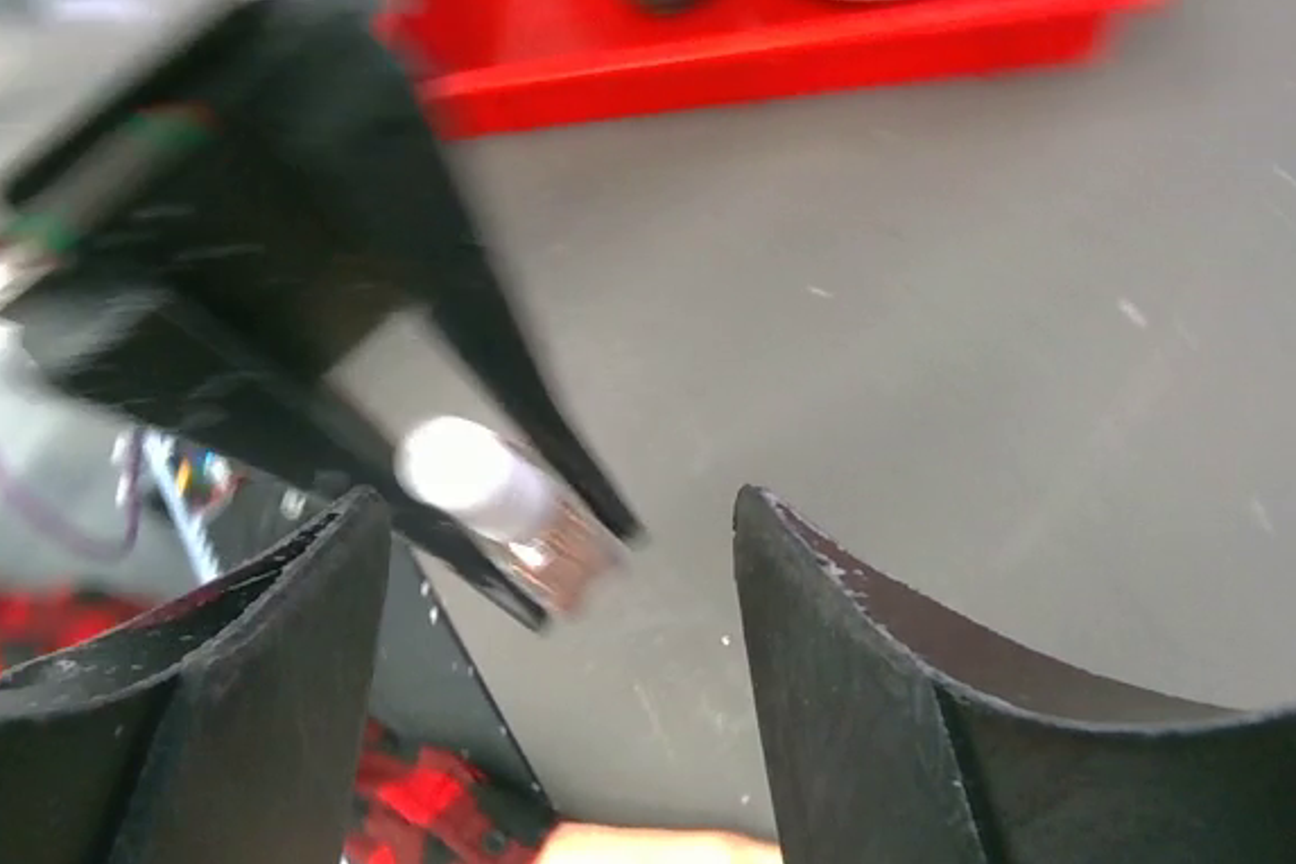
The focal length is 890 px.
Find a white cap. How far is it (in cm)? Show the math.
Location: (458, 467)
Opposite edges: (455, 517), (499, 438)
Size in the image = sqrt((499 - 455)^2 + (517 - 438)^2) = 90 px
True size ≈ 1.5 cm
Distance = focal length * true size / size in the image = 890 * 1.5 / 90 = 14.8 cm
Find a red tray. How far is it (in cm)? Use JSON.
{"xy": [519, 23], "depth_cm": 62.6}
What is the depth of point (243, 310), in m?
0.16
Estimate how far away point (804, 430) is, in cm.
49.3
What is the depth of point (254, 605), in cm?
9.3
